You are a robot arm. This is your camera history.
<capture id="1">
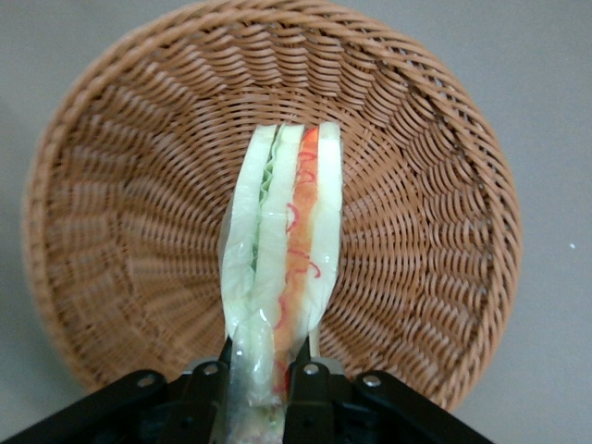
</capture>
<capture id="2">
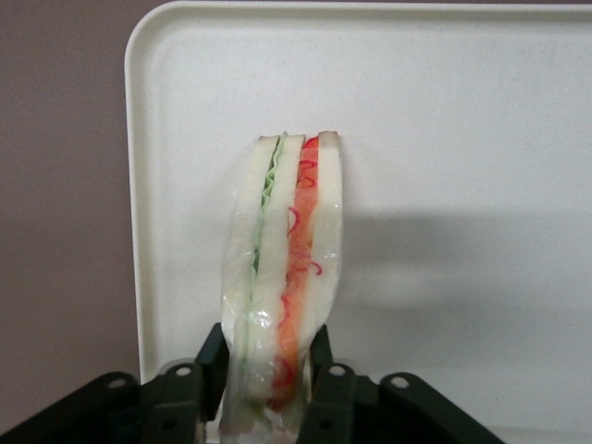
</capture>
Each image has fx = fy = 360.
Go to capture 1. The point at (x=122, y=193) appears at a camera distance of 24.9 centimetres.
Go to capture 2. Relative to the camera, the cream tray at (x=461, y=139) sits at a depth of 20.1 centimetres.
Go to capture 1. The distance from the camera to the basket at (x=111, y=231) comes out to 25.3 centimetres.
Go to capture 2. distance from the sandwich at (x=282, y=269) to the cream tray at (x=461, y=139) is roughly 13.2 centimetres
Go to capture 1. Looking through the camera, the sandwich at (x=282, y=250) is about 14.8 centimetres away.
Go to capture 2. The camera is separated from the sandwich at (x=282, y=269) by 14.5 centimetres.
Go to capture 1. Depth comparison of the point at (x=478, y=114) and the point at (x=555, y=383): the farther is the point at (x=555, y=383).
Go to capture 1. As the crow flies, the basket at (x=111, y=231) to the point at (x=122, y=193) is 2.8 centimetres.
